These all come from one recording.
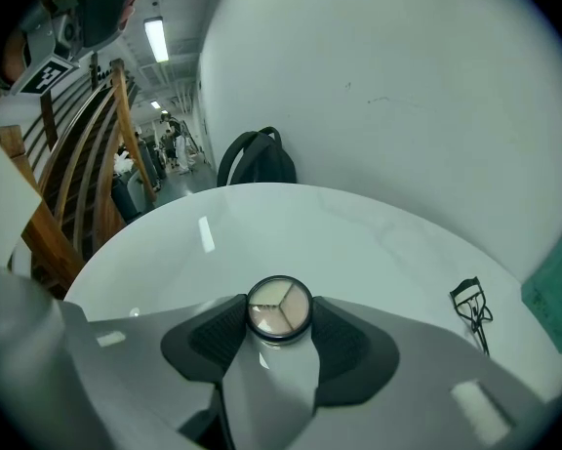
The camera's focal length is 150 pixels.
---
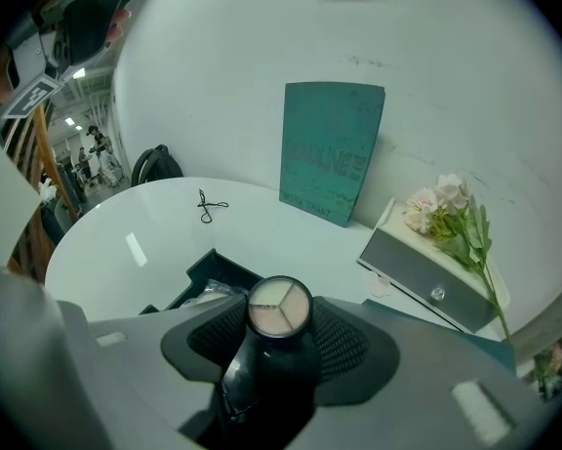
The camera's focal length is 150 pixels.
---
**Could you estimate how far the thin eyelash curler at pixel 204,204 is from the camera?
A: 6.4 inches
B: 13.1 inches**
B: 13.1 inches

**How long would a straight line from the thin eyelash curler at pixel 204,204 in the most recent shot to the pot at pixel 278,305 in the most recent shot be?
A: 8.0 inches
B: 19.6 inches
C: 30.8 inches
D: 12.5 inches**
D: 12.5 inches

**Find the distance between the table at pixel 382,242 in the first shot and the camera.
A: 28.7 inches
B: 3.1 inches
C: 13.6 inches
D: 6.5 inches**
D: 6.5 inches

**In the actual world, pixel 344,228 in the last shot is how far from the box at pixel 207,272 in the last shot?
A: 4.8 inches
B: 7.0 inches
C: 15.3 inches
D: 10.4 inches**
D: 10.4 inches

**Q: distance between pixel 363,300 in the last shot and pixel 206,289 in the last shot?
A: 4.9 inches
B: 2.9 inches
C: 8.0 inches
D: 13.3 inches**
C: 8.0 inches

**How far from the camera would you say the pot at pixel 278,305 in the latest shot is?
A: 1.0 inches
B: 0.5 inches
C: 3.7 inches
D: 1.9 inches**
C: 3.7 inches

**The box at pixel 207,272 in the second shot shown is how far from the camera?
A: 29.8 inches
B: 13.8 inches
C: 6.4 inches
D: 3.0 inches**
C: 6.4 inches

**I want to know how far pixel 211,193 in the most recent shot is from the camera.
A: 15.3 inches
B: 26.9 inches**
A: 15.3 inches

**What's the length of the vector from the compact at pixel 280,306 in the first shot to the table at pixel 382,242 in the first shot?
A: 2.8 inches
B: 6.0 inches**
B: 6.0 inches

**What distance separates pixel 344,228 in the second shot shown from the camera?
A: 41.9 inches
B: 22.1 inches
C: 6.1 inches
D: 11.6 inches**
D: 11.6 inches

